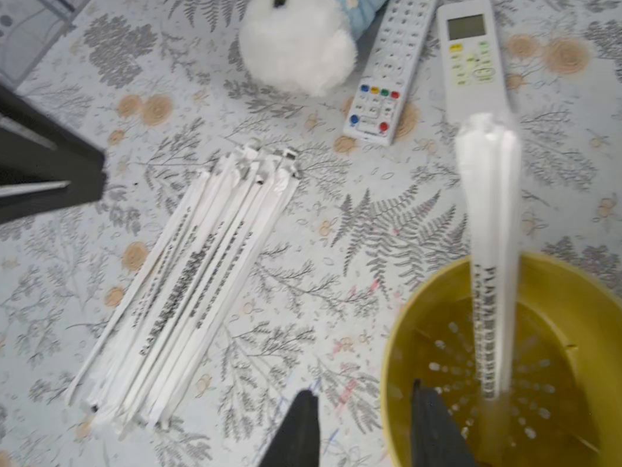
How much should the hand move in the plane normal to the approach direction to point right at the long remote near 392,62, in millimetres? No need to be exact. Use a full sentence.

Along its own axes, the gripper should go toward the long remote near 392,62 by 23 millimeters to the right and 14 millimeters up.

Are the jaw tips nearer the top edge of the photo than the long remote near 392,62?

No.

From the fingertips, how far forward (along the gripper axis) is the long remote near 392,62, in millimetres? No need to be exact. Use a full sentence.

The forward offset of the long remote near 392,62 from the gripper's fingertips along the gripper's pointing direction is 338 millimeters.

